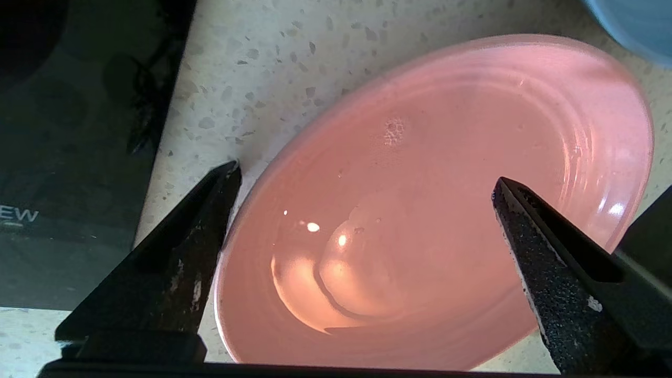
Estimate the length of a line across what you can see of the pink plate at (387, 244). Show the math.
Actual span: about 19.3 cm
Edge pixels: (222, 339), (643, 98)
Span in pixels = sqrt((643 - 222)^2 + (339 - 98)^2) = 485 px
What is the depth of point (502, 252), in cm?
19.1
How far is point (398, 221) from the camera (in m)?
0.158
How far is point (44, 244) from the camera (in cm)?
11.7
